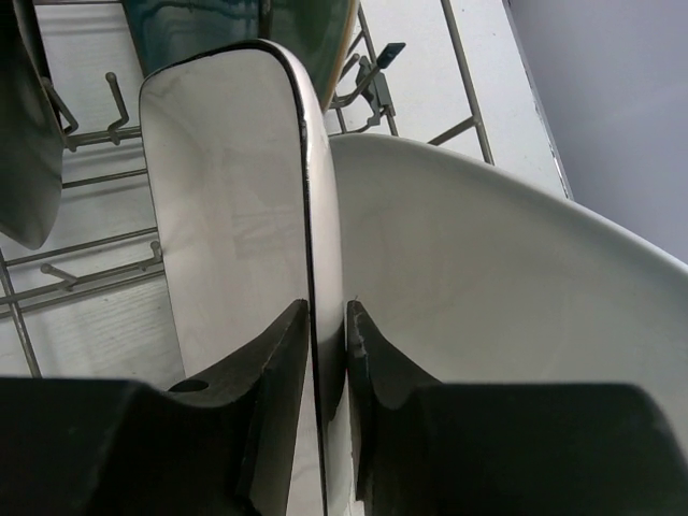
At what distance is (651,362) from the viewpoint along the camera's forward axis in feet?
0.482

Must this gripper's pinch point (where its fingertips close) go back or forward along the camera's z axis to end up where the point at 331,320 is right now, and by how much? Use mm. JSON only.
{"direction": "back", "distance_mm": 25}

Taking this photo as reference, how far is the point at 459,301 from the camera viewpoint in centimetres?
21.2

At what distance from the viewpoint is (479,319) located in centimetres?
20.7

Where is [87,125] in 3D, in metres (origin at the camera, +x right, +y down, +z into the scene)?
(-0.176, -0.095, 0.285)

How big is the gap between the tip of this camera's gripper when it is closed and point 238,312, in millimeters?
76

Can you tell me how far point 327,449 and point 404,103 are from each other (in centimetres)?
35.3

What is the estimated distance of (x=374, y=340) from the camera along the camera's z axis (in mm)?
105

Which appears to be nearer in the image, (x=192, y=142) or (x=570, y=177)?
(x=192, y=142)

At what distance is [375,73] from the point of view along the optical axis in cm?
28.6

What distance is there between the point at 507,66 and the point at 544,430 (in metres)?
0.518

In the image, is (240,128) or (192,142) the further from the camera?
(192,142)

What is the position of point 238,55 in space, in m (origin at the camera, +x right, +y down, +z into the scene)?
(-0.037, -0.072, 0.145)

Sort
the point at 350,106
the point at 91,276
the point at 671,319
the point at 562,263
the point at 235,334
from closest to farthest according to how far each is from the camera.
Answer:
1. the point at 671,319
2. the point at 562,263
3. the point at 235,334
4. the point at 91,276
5. the point at 350,106

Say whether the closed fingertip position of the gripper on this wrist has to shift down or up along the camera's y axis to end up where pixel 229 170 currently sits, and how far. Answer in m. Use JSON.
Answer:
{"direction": "up", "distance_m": 0.057}

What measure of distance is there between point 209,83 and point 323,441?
0.135 metres

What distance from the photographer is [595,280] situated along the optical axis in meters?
0.149

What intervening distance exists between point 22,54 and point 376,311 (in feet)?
0.642

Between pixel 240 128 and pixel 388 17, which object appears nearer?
pixel 240 128

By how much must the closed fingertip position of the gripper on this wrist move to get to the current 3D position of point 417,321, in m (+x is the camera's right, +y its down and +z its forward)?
(0.048, 0.016, 0.088)

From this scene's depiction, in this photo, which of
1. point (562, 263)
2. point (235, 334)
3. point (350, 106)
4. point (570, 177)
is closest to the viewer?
point (562, 263)

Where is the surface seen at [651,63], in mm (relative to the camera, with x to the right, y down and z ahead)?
(300, -195, 406)

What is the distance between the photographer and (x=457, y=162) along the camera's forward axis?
0.172 meters

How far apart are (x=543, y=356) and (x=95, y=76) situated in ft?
1.090

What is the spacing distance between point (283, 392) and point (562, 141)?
538mm

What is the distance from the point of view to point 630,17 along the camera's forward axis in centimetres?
40.9

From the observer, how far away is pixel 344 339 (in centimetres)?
13.1
